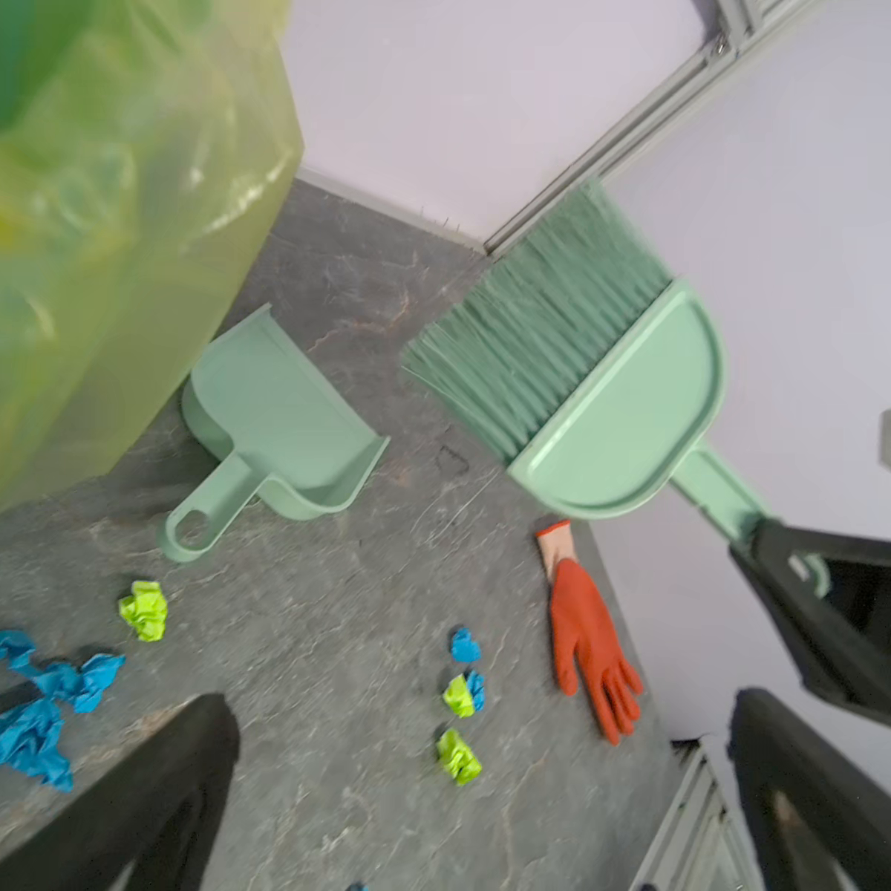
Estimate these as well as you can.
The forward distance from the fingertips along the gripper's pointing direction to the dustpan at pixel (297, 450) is 281 millimeters.
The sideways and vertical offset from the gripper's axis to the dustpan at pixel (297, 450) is 130 millimeters left and 92 millimeters down.
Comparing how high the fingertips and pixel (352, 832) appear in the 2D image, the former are higher.
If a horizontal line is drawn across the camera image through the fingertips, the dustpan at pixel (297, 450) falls above it.
